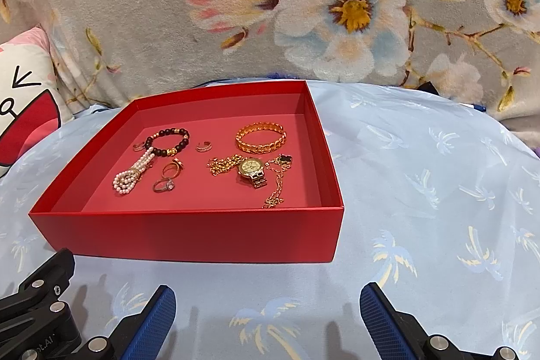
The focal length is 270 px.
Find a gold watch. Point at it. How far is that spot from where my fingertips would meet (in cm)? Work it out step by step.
Where the fingertips would meet: at (270, 292), depth ≈ 12.9 cm
Gold watch: at (250, 168), depth ≈ 23.3 cm
Ahead = object depth − fingertip depth = 23.3 − 12.9 = 10.4 cm
Right of the fingertips ≈ -1.7 cm
Down from the fingertips ≈ -8.0 cm
Total distance = √(ahead² + right² + down²) = √(10.4² + (-1.7)² + (-8.0)²) = 13.2 cm
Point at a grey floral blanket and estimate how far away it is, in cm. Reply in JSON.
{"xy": [407, 17], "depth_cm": 29.0}
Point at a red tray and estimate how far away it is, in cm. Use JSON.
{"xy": [212, 217], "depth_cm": 14.6}
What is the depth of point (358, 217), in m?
0.20
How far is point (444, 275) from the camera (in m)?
0.16
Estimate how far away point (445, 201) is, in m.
0.21
